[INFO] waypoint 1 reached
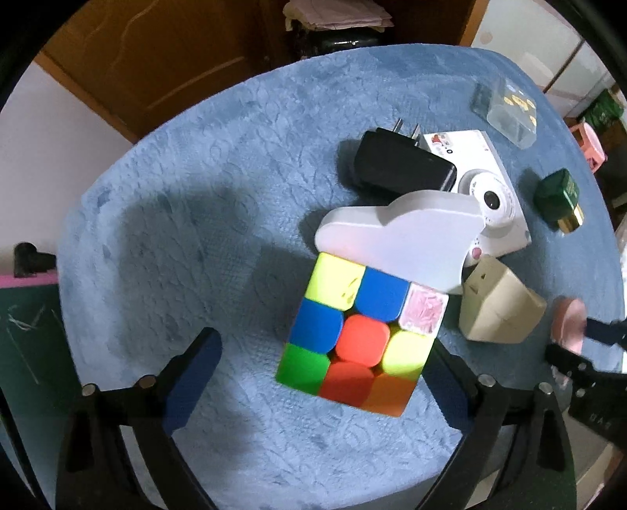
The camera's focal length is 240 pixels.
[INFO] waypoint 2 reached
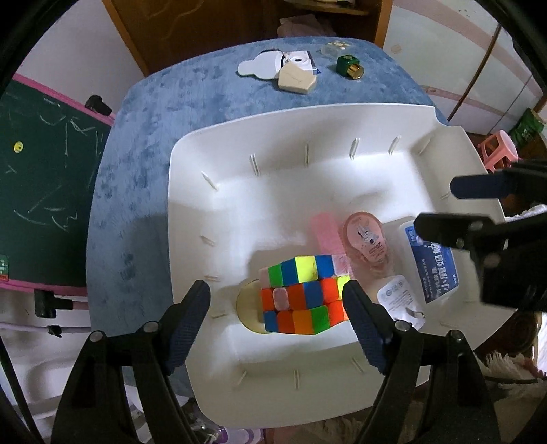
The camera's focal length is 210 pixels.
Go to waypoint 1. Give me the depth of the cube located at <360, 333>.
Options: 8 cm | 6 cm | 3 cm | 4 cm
8 cm
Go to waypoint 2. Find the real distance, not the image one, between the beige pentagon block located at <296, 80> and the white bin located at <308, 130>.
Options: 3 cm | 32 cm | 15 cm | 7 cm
15 cm
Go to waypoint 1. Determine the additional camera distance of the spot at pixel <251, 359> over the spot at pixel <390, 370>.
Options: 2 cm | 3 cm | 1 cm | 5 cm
5 cm
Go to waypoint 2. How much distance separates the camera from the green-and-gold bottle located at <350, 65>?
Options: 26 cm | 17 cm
26 cm
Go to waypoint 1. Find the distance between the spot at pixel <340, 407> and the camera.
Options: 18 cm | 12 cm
12 cm
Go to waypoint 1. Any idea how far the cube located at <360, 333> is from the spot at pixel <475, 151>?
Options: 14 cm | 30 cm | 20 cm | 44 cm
14 cm
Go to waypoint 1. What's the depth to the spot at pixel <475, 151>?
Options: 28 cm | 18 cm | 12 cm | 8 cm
12 cm
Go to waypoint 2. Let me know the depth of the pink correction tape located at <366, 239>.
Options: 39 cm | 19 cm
19 cm
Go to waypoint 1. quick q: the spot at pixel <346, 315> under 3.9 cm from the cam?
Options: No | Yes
No
